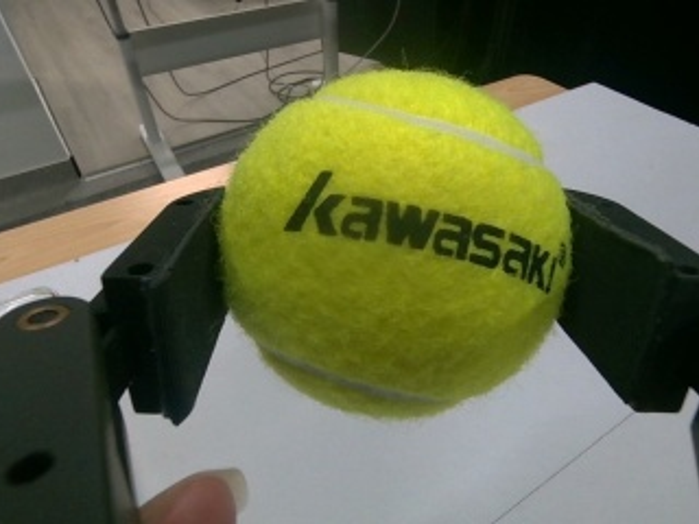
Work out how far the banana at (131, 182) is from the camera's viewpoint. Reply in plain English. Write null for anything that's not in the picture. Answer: null
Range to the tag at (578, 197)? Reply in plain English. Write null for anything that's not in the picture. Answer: null
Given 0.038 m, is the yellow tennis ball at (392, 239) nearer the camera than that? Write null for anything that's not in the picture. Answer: no
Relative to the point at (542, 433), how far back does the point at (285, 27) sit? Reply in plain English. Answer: The additional distance from the camera to the point at (285, 27), beyond the point at (542, 433), is 1.490 m.
